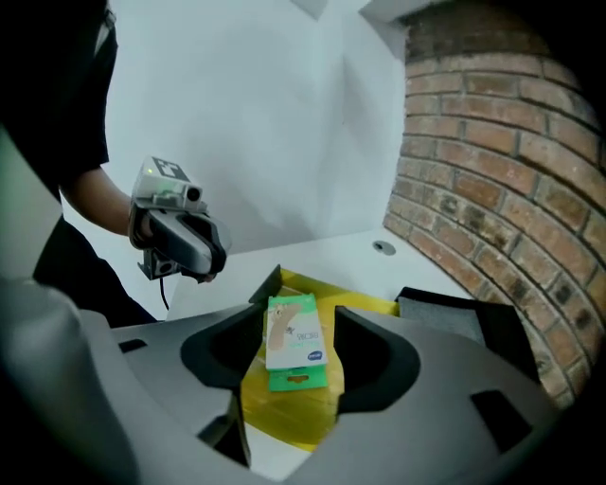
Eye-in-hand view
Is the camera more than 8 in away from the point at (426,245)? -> Yes.
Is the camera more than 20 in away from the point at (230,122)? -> No.
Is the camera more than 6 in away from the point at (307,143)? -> Yes.
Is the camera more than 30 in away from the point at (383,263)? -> No.
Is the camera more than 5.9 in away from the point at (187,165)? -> Yes.
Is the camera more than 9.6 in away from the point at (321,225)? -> Yes.
